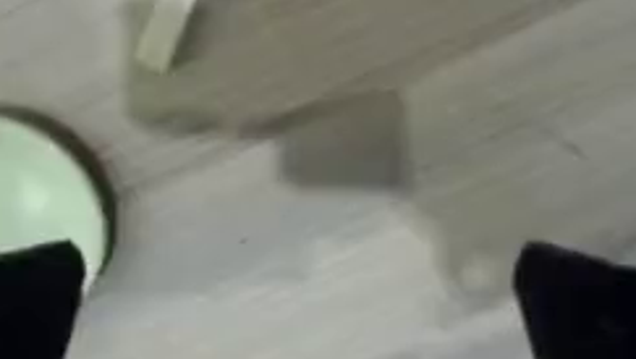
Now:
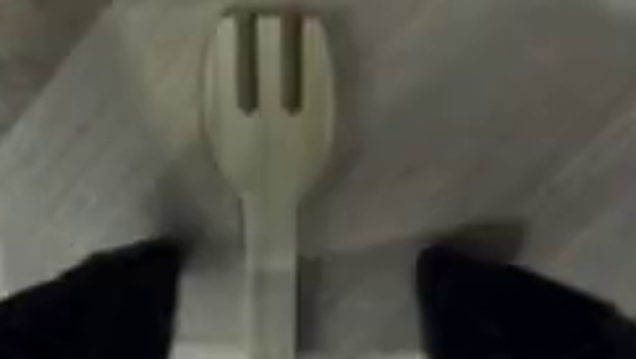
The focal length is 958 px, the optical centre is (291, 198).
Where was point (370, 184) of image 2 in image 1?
out of view
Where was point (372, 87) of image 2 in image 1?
out of view
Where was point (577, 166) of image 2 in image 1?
out of view
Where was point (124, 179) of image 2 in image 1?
out of view
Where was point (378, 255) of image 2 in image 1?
out of view
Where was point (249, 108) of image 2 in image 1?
out of view
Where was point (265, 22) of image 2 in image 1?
out of view
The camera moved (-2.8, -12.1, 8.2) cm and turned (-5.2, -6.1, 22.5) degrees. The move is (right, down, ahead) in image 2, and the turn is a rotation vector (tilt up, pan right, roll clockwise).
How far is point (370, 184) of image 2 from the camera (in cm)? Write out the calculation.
Match in image 1: out of view, so can't triangulate
Estimated depth ≈ 19.8 cm
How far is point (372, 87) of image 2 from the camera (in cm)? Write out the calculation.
Match in image 1: out of view, so can't triangulate
Estimated depth ≈ 18.9 cm
